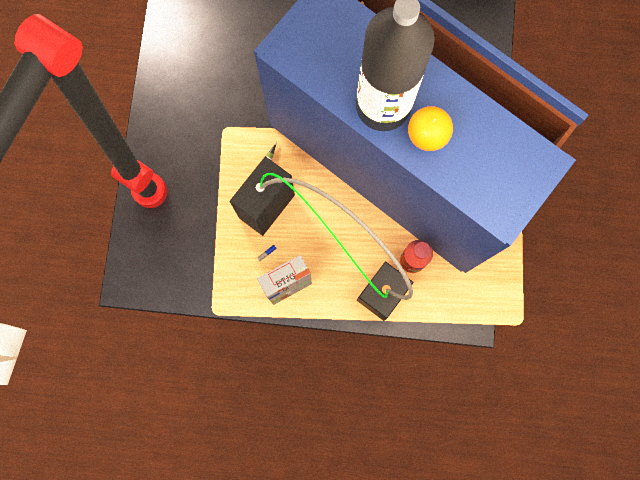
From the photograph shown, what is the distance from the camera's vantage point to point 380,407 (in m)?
2.18

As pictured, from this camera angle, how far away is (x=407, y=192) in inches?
47.10

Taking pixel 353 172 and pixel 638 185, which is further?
pixel 638 185

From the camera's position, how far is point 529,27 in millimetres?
2393

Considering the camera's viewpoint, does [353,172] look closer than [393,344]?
Yes

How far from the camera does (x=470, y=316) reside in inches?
54.92

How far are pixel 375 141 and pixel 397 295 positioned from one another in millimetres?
316

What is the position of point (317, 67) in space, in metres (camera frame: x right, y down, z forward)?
(-0.004, -0.277, 1.123)

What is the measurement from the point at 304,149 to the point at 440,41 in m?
0.37

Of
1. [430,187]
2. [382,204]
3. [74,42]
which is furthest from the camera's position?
[382,204]

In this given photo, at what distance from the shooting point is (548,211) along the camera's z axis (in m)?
2.28

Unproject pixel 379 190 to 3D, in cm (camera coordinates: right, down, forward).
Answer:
(11.2, -9.3, 130.9)

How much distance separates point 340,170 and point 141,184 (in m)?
0.38

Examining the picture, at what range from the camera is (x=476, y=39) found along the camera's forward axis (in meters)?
1.15

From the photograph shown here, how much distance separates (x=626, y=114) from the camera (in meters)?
2.34

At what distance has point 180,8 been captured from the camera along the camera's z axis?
1.51 metres

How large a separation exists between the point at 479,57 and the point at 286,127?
40.5 cm
